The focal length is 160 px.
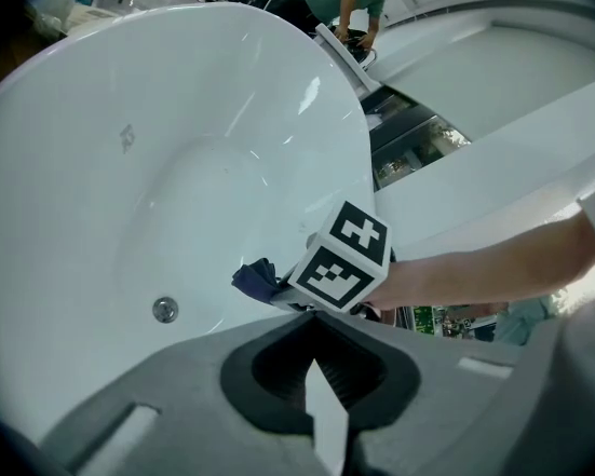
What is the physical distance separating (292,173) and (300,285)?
23.79 inches

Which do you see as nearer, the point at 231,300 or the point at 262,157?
the point at 231,300

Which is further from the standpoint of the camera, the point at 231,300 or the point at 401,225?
the point at 231,300

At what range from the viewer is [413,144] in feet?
3.096

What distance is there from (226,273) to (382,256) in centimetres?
49.2

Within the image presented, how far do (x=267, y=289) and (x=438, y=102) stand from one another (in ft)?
3.713

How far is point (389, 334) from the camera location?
0.223 ft

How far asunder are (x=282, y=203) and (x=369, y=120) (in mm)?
1226

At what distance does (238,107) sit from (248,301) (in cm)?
76.6

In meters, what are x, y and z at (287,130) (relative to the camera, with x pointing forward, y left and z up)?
(0.656, 0.052, 0.485)

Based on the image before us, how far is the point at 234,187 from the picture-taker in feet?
2.071

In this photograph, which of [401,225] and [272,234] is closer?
[401,225]

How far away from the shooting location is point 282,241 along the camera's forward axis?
521 millimetres

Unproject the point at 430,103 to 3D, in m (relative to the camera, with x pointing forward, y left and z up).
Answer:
(0.549, -0.691, 0.732)

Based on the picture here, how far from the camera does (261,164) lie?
2.357ft

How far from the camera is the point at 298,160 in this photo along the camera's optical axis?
656 mm

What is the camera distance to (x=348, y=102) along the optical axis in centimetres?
58.5

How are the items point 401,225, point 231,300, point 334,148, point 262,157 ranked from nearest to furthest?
1. point 401,225
2. point 231,300
3. point 334,148
4. point 262,157

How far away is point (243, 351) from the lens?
6.2cm

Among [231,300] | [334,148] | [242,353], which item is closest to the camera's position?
[242,353]

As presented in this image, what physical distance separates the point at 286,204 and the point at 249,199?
167 millimetres

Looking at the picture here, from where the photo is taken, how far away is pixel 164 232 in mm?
422

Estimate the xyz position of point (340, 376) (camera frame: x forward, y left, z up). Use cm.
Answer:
(7.8, -2.3, -8.2)
